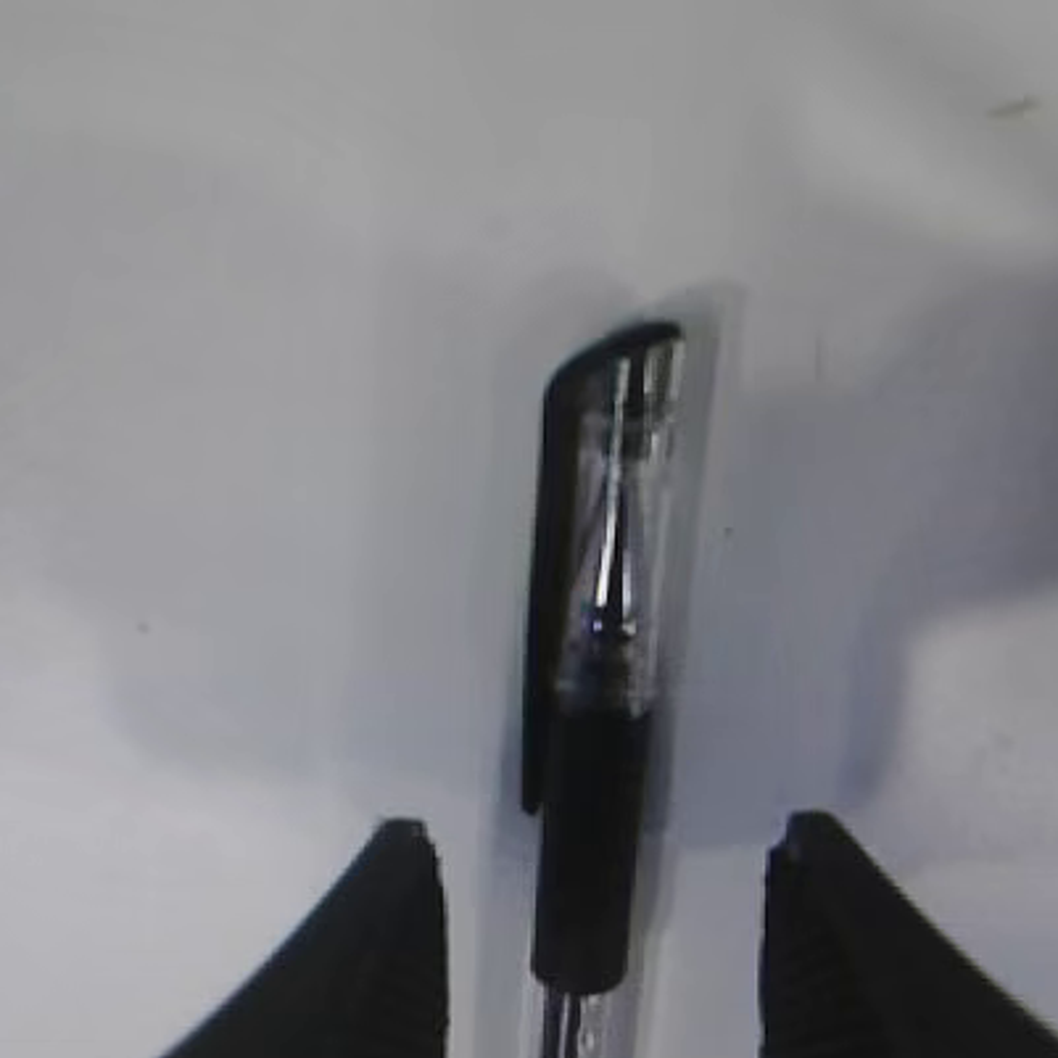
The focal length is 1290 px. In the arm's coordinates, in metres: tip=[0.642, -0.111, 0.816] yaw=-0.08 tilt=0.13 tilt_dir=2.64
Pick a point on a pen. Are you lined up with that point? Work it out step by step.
Pen: at (610, 402)
Where the gripper would land: (604, 793)
Offset right in the image ≈ 0.000 m
Offset up in the image ≈ 0.039 m
Image right, in the arm's axes = (cos(yaw), sin(yaw)) = (cos(-0.08), sin(-0.08)) = (0.997, -0.080)
Image up, in the arm's axes = (-sin(yaw), cos(yaw)) = (0.080, 0.997)
Move = offset right × image right + offset up × image up = 0.000 × (0.997, -0.080) + 0.039 × (0.080, 0.997) = (0.003, 0.039) m
Goal = tip + move = (0.642, -0.111) + (0.003, 0.039) = (0.645, -0.072) m
Distance to move = √(0.003² + 0.039²) = 0.039 m
Lined up (within 0.02 m)? 0.039 ≥ 0.02, so no
